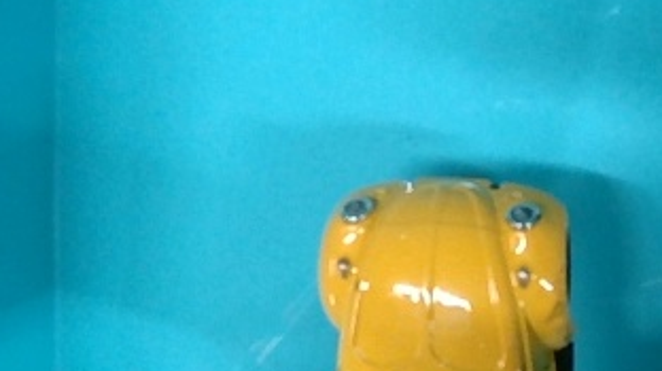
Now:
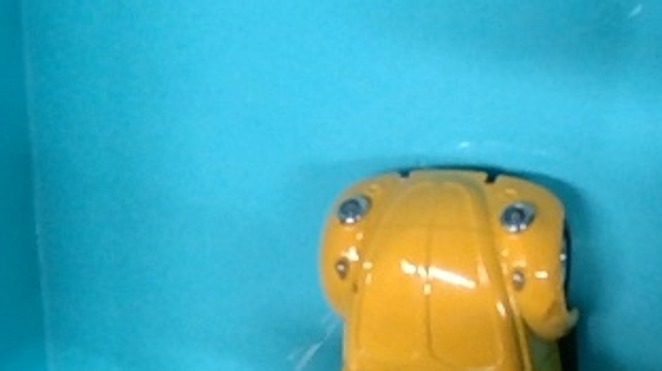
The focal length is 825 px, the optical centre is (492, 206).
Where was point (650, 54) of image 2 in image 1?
[618, 56]
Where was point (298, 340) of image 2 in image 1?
[289, 302]
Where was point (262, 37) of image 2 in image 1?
[274, 23]
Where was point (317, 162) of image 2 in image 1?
[316, 139]
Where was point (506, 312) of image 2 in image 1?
moved
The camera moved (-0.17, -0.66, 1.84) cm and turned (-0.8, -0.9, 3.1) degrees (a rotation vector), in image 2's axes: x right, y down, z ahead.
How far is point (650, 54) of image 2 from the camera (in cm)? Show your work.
Same point in image 1: (618, 56)
Lens distortion: small
Corrected for the turn = (618, 56) rotated by (0.8, 0.9, -3.1) degrees = (623, 37)
Parallax in x = 623 − 650 = -27 px
Pixels from centre = 623 − 492 = 131 px
Depth = (focal length × move right − pixels from centre × move ahead) / parallax = (825 × (-0.17) − 131 × 1.84) / (-27) = (-140.25 − 241.04) / (-27) = -381.29 / (-27) = 14.1 cm
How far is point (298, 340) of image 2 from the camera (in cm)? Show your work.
Same point in image 1: (289, 302)
Lens distortion: small
Corrected for the turn = (289, 302) rotated by (0.8, 0.9, -3.1) degrees = (308, 300)
Parallax in y = 300 − 340 = -40 px
Pixels from centre = 300 − 206 = 94 px
Depth = (focal length × move down − pixels from centre × move ahead) / parallax = (825 × (-0.66) − 94 × 1.84) / (-40) = (-544.5 − 172.96) / (-40) = -717.46 / (-40) = 17.9 cm
